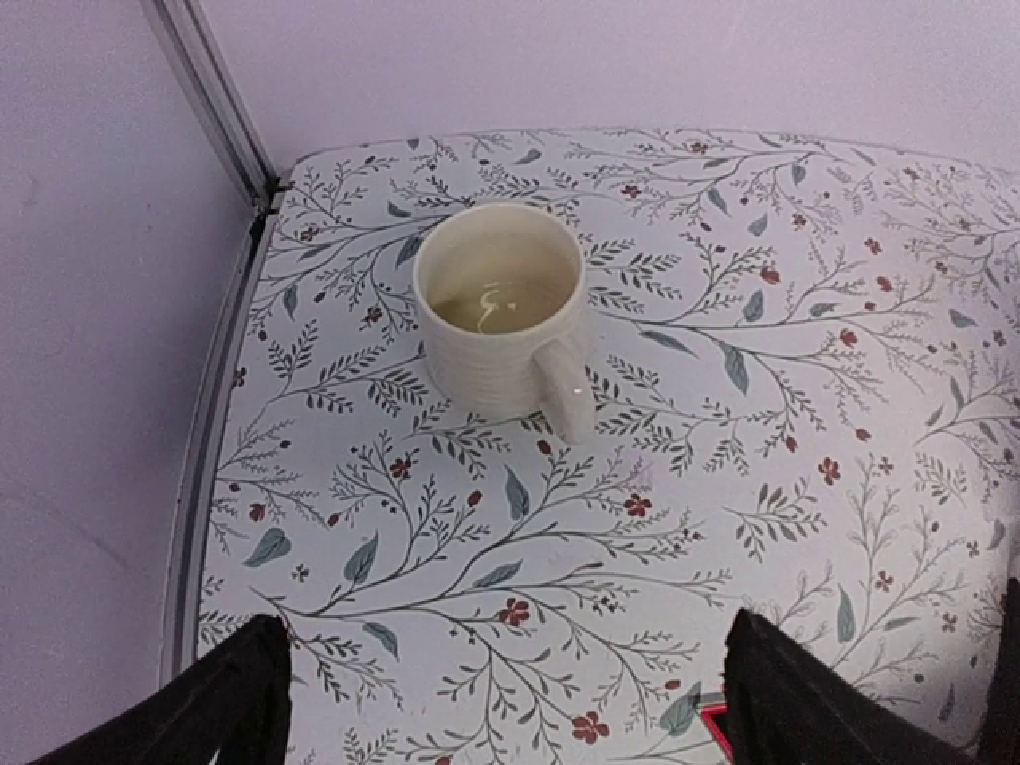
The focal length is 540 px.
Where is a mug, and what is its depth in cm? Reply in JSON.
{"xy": [498, 278], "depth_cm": 33.2}
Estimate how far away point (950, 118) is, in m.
0.39
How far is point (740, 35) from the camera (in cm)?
35.7
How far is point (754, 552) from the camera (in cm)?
27.6
